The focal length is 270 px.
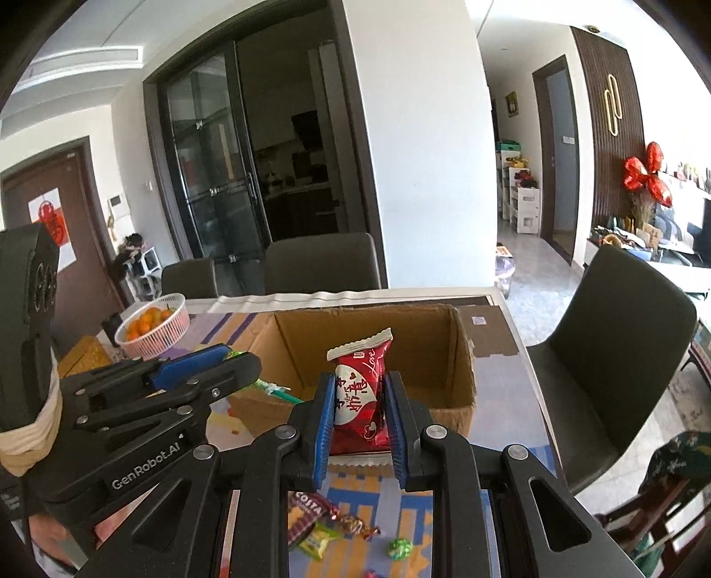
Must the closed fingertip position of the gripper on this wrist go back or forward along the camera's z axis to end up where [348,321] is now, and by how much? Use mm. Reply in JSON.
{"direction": "forward", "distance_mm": 205}

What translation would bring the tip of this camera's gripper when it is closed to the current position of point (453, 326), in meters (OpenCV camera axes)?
(0.106, -0.014, 0.172)

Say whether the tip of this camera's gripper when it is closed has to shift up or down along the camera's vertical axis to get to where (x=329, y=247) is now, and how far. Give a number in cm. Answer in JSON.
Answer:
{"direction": "up", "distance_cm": 21.1}

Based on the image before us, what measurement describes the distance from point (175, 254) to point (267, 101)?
8.278 feet

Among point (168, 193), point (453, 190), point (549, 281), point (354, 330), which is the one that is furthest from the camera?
point (549, 281)

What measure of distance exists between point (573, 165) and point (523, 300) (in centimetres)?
207.3

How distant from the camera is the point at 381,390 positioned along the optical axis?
0.113 meters

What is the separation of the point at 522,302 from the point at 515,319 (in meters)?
0.255

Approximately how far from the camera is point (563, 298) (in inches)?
67.74

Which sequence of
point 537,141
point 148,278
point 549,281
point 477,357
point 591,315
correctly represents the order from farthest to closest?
point 537,141, point 549,281, point 148,278, point 591,315, point 477,357

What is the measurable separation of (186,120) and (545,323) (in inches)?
110.23

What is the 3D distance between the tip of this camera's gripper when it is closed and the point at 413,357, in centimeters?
23.2

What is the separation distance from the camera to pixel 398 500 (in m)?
0.252

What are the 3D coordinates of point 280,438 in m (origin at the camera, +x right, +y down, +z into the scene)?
(-0.024, 0.040, 0.073)

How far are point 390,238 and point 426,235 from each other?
0.600ft

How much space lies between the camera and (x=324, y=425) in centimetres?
8.3

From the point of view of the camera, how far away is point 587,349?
515mm

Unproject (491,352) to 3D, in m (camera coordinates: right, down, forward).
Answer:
(0.227, 0.079, 0.431)

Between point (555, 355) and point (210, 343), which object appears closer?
point (210, 343)

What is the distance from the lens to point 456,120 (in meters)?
0.985

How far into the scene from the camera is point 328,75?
1.104 meters

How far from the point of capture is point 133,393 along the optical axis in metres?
0.118

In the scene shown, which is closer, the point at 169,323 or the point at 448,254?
the point at 169,323

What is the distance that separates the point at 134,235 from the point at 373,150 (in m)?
2.006

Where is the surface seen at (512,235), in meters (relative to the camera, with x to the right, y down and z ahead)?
(1.902, -0.885, 2.957)

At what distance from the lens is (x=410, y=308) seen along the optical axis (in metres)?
0.314
